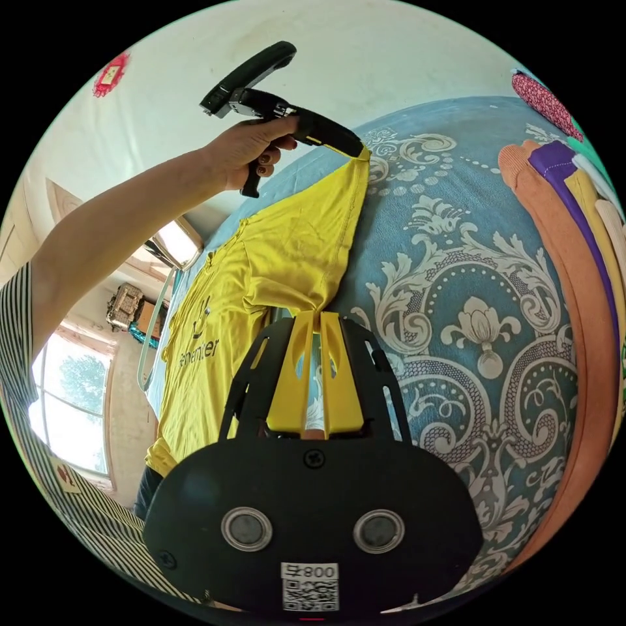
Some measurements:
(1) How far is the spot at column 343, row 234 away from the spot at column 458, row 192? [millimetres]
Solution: 179 mm.
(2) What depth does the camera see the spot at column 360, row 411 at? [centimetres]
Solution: 6.4 cm.
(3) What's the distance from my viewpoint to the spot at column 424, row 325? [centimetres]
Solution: 15.4 cm.
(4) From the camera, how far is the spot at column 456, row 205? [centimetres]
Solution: 16.3 cm.
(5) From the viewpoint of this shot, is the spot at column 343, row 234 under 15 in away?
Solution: Yes.
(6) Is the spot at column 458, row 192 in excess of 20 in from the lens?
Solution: No.
